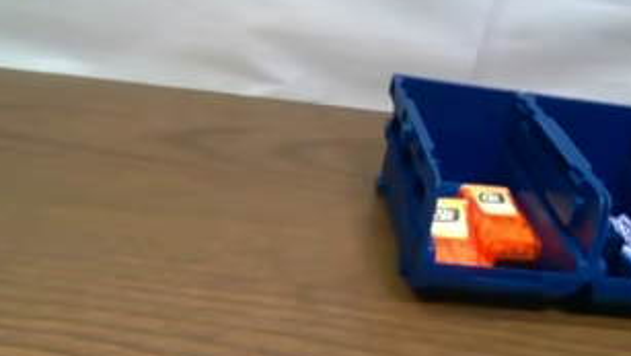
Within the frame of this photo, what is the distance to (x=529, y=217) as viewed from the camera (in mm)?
424

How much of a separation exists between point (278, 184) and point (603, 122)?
0.800 ft

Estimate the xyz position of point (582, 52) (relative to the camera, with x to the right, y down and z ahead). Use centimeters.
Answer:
(23.8, -11.1, 60.7)

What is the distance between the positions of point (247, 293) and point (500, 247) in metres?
0.151

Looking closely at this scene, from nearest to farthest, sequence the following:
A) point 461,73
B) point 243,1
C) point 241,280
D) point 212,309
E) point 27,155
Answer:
point 212,309
point 241,280
point 27,155
point 243,1
point 461,73

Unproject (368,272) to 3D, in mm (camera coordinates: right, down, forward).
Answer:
(33, 58, 407)

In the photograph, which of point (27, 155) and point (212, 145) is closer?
point (27, 155)

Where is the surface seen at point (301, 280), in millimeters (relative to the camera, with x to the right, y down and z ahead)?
(-9, 61, 391)

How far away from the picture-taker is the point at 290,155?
1.727 feet

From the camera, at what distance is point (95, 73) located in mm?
587

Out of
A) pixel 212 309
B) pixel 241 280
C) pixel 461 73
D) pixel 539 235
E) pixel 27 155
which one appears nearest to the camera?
pixel 212 309

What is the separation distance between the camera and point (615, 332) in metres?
0.394

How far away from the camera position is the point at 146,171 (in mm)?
469

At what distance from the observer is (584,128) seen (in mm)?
501

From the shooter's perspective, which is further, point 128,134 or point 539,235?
point 128,134

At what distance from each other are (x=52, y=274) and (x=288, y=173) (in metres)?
0.195

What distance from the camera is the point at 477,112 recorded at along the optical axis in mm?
489

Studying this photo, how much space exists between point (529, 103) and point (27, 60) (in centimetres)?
41.6

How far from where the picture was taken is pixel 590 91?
627 mm

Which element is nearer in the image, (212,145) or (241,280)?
(241,280)

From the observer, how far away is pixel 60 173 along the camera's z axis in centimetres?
44.8

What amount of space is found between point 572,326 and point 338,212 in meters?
0.166

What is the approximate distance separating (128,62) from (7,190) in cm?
19.9
